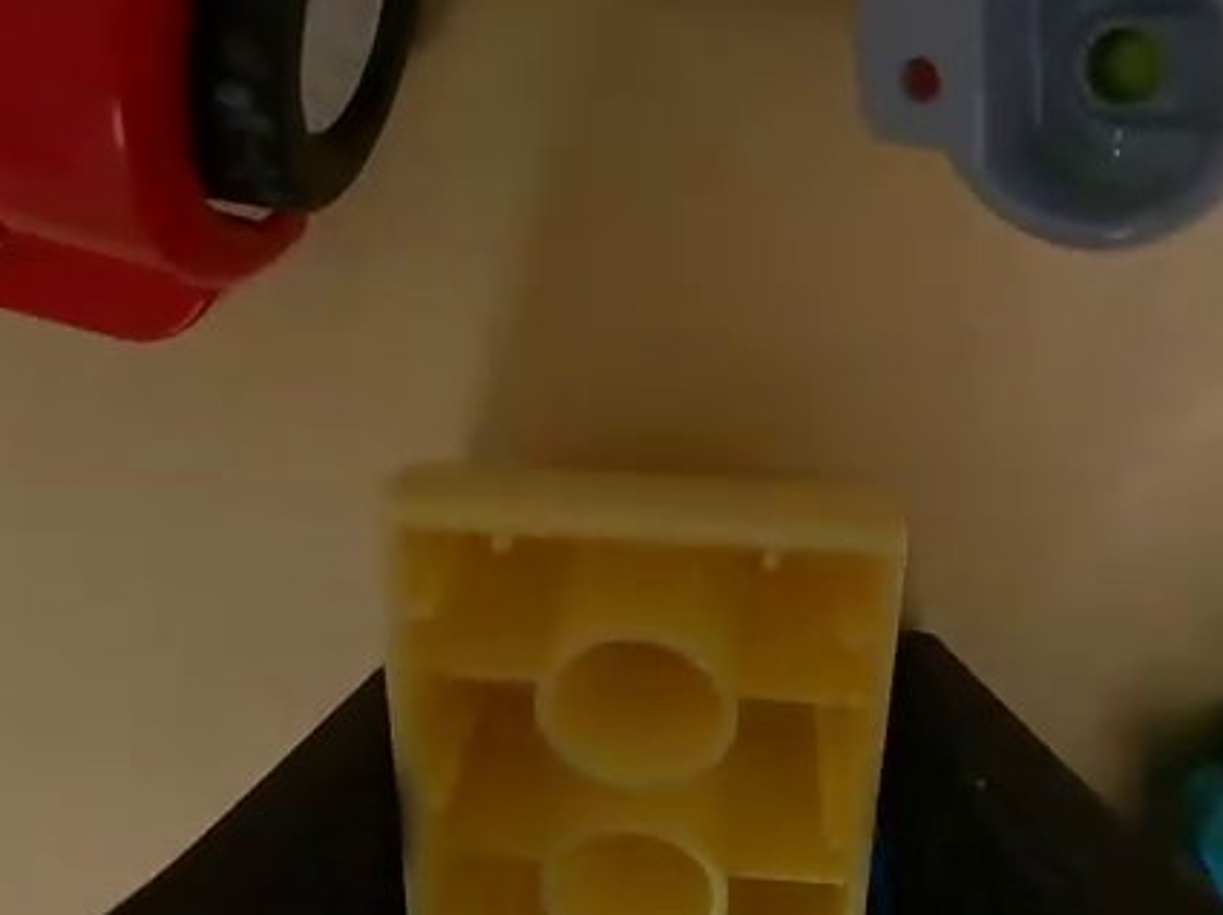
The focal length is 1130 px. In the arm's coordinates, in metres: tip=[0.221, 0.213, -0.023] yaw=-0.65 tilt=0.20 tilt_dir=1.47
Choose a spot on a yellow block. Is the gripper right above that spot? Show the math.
Yellow block: pixel (643, 732)
Spot straight below the gripper: (666, 703)
Gap right in the image ≈ 0.001 m
Gap up in the image ≈ 0.011 m (measured in the arm's xy plane; from this camera angle, the point appears below the landing spot)
Image right, in the arm's axes = (cos(yaw), sin(yaw)) = (cos(-0.65), sin(-0.65)) = (0.796, -0.605)
Image up, in the arm's axes = (-sin(yaw), cos(yaw)) = (0.605, 0.796)
Move = gap right × image right + gap up × image up = 0.001 × (0.796, -0.605) + 0.011 × (0.605, 0.796) = (0.007, 0.008) m
New position = tip + move = (0.221, 0.213) + (0.007, 0.008) = (0.228, 0.221) m
Distance to move = √(0.007² + 0.008²) = 0.011 m
Lined up (within 0.02 m)? 0.011 < 0.02, so yes
